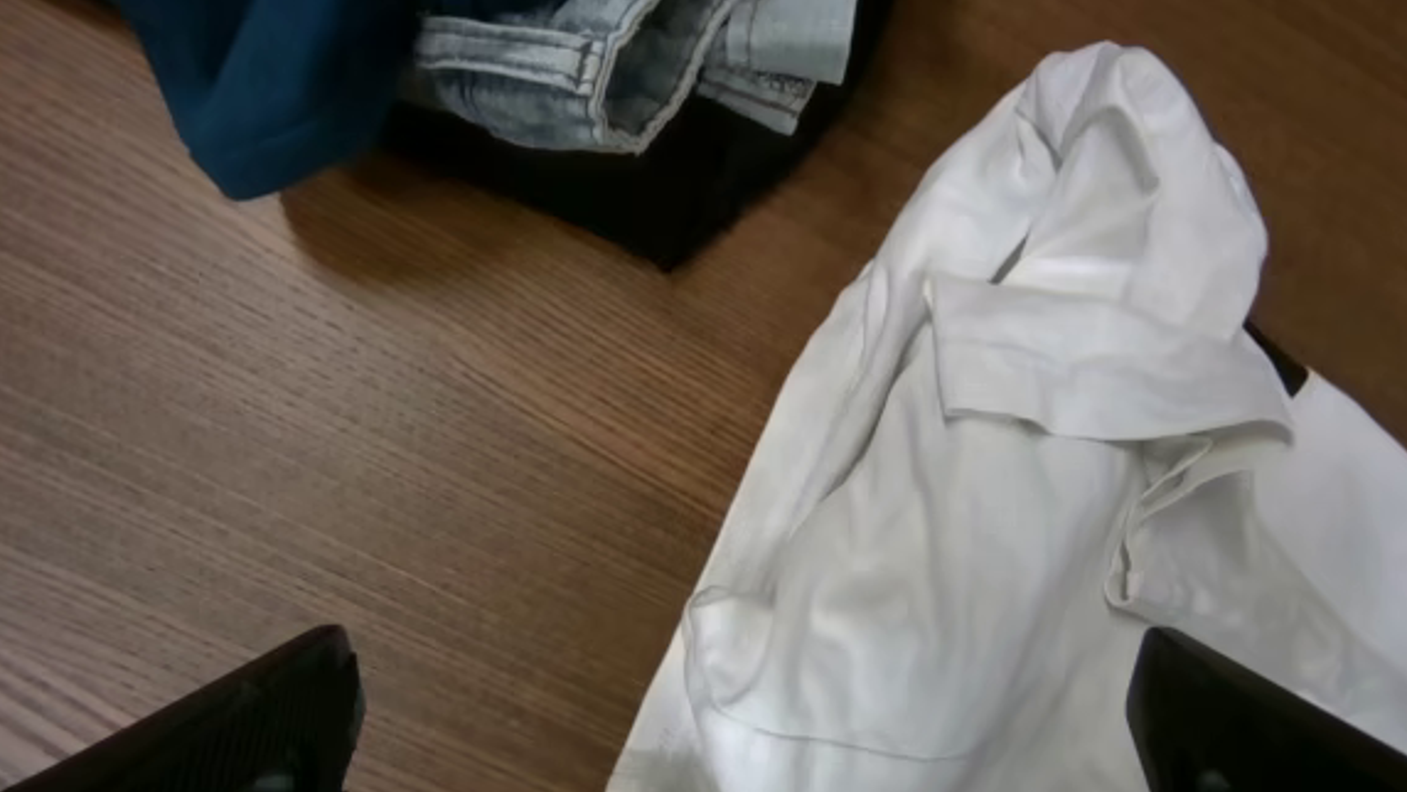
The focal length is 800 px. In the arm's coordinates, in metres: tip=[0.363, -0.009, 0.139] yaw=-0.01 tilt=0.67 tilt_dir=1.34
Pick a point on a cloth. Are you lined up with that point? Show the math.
Cloth: pixel (571, 75)
Spot straight below the gripper: (659, 591)
Error right in the image ≈ -0.029 m
Error up in the image ≈ 0.116 m
Image right, in the arm's axes = (cos(yaw), sin(yaw)) = (cos(-0.01), sin(-0.01)) = (1.000, -0.010)
Image up, in the arm's axes = (-sin(yaw), cos(yaw)) = (0.010, 1.000)
Move = error right * image right + error up * image up = -0.029 * (1.000, -0.010) + 0.116 * (0.010, 1.000) = (-0.028, 0.116) m
Target = tip + move = (0.363, -0.009) + (-0.028, 0.116) = (0.335, 0.107) m
Distance to move = sqrt((-0.028)^2 + 0.116^2) = 0.119 m
Lined up (within 0.02 m)? 0.119 >= 0.02, so no
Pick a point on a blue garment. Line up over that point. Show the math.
Blue garment: pixel (276, 23)
Spot straight below the gripper: (659, 591)
Error right in the image ≈ -0.088 m
Error up in the image ≈ 0.117 m
Image right, in the arm's axes = (cos(yaw), sin(yaw)) = (cos(-0.01), sin(-0.01)) = (1.000, -0.010)
Image up, in the arm's axes = (-sin(yaw), cos(yaw)) = (0.010, 1.000)
Move = error right * image right + error up * image up = -0.088 * (1.000, -0.010) + 0.117 * (0.010, 1.000) = (-0.087, 0.118) m
Target = tip + move = (0.363, -0.009) + (-0.087, 0.118) = (0.276, 0.109) m
Distance to move = sqrt((-0.087)^2 + 0.118^2) = 0.147 m
Lined up already (within 0.02 m)? 0.147 >= 0.02, so no
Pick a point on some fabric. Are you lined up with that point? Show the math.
Fabric: pixel (655, 200)
Spot straight below the gripper: (659, 591)
Error right in the image ≈ -0.006 m
Error up in the image ≈ 0.113 m
Image right, in the arm's axes = (cos(yaw), sin(yaw)) = (cos(-0.01), sin(-0.01)) = (1.000, -0.010)
Image up, in the arm's axes = (-sin(yaw), cos(yaw)) = (0.010, 1.000)
Move = error right * image right + error up * image up = -0.006 * (1.000, -0.010) + 0.113 * (0.010, 1.000) = (-0.005, 0.113) m
Target = tip + move = (0.363, -0.009) + (-0.005, 0.113) = (0.358, 0.104) m
Distance to move = sqrt((-0.005)^2 + 0.113^2) = 0.113 m
Lined up (within 0.02 m)? 0.113 >= 0.02, so no
